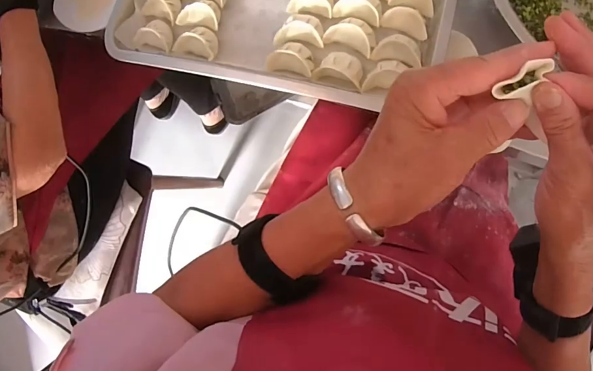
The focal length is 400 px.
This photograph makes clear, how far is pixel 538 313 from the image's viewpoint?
0.24 meters

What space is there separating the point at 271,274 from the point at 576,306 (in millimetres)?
207

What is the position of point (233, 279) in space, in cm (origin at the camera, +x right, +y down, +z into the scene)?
(-4.3, 6.1, 25.8)

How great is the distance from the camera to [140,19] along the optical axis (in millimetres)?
446

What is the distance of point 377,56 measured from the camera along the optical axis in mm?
388

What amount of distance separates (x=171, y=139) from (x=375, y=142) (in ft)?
3.21

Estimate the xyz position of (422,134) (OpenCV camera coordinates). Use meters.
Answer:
(0.064, -0.026, 0.198)

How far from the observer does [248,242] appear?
0.856 feet

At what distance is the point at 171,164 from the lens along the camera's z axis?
111.0cm

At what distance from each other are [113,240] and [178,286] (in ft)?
1.43

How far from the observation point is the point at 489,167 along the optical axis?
1.487 feet

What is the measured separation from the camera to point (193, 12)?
0.43m

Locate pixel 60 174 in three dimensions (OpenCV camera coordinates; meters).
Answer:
(-0.338, -0.013, 0.497)

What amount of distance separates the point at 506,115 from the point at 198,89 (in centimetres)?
85.1

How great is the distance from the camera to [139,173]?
2.195 ft

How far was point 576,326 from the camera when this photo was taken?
0.22 meters
